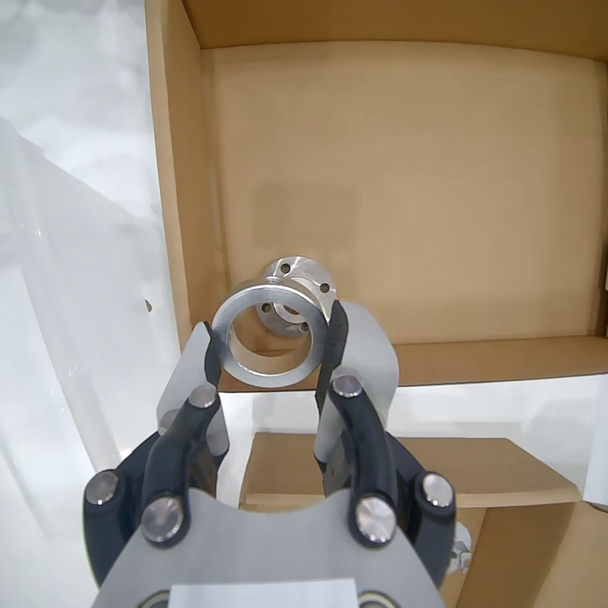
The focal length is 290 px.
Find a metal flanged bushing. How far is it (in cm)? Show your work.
Location: (263, 371)
Edge pixels: (257, 280), (285, 386)
Apparent size = sqrt((285 - 257)^2 + (386 - 280)^2) = 110 px
Real size: about 4.7 cm
Distance = focal length * real size / apparent size = 290 * 4.7 / 110 = 12.4 cm
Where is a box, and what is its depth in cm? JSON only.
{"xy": [539, 553], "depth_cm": 17.7}
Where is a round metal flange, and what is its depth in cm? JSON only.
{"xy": [281, 319], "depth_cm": 19.9}
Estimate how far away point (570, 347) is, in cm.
18.0
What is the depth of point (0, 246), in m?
0.21
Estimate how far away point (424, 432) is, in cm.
22.2
